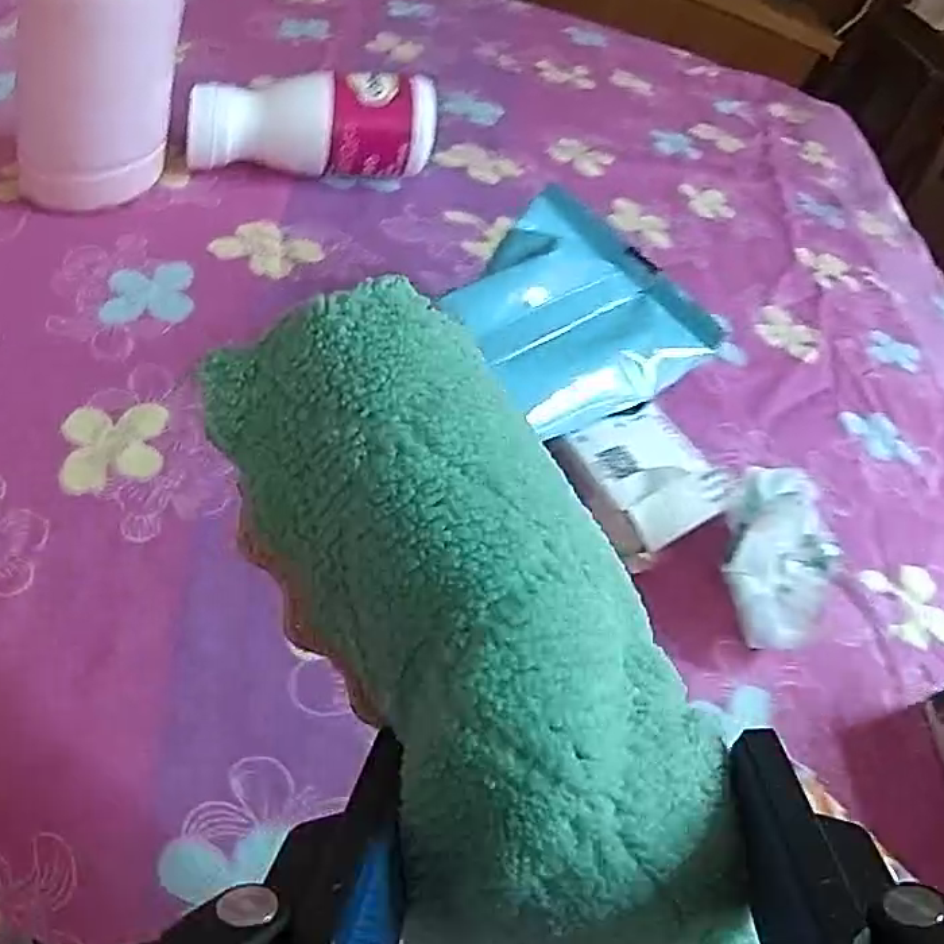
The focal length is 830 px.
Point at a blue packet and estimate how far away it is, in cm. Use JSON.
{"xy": [573, 316], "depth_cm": 26.0}
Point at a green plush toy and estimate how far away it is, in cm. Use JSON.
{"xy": [432, 553], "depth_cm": 11.3}
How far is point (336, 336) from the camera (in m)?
0.126
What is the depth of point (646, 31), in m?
1.215
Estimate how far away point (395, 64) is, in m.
0.443
